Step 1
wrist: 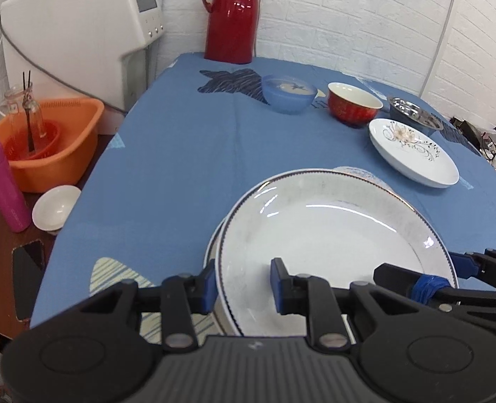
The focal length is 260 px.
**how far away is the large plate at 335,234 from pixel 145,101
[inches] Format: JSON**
{"result_in": 15.2}

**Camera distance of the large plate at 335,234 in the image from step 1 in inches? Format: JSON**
{"result_in": 7.7}

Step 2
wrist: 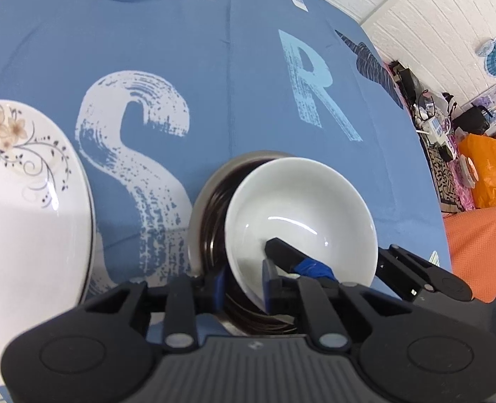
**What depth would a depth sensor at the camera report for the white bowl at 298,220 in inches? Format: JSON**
{"result_in": 7.6}

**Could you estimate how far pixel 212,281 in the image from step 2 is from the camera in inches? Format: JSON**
{"result_in": 4.3}

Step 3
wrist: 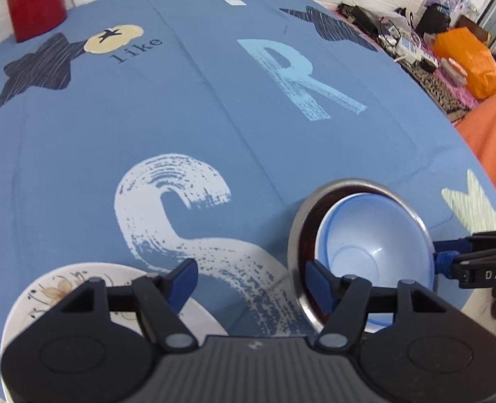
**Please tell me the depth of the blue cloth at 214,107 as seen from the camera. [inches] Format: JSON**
{"result_in": 11.4}

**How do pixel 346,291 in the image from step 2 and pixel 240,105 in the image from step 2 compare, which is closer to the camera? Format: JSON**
{"result": "pixel 346,291 in the image from step 2"}

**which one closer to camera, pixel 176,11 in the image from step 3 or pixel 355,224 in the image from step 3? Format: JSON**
{"result": "pixel 355,224 in the image from step 3"}

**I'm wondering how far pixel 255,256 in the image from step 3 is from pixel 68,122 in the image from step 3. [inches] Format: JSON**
{"result_in": 10.1}

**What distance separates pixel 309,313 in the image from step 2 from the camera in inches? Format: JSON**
{"result_in": 2.9}

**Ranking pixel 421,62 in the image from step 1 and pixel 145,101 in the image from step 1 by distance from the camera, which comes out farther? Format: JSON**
{"result": "pixel 421,62 in the image from step 1"}

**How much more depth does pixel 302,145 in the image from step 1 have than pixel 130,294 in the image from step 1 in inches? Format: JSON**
{"result_in": 11.2}

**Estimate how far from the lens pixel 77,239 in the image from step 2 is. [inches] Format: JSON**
{"result_in": 5.1}

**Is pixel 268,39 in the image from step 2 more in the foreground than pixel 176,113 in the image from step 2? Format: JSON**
{"result": false}

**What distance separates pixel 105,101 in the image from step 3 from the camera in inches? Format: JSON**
{"result_in": 10.5}

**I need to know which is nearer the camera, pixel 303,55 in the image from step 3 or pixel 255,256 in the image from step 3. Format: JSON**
{"result": "pixel 255,256 in the image from step 3"}

